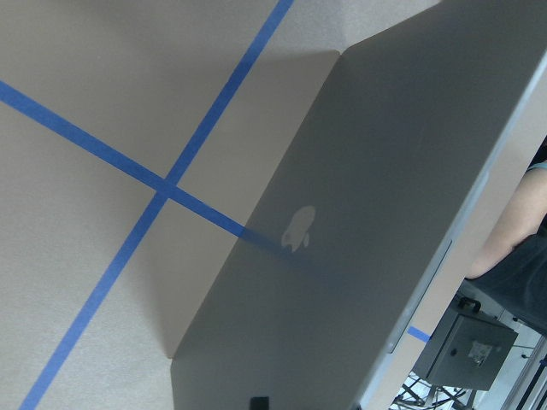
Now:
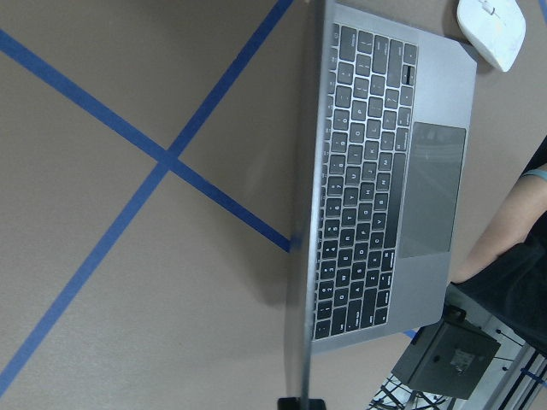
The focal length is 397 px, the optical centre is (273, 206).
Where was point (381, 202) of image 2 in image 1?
moved
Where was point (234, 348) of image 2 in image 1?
hidden
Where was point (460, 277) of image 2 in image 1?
[475, 271]
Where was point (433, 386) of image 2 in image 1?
[453, 379]
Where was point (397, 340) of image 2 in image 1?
[415, 345]
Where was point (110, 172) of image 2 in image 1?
[108, 206]
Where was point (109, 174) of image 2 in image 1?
[107, 208]
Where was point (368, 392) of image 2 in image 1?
[389, 401]
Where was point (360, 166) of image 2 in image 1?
moved
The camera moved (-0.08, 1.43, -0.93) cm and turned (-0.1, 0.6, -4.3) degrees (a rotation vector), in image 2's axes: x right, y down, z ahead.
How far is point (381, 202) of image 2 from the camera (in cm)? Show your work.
Match in image 1: it moved, so can't triangulate
Estimated depth ≈ 36.6 cm
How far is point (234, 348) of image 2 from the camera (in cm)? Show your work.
Match in image 1: hidden, so can't triangulate
Estimated depth ≈ 36.9 cm
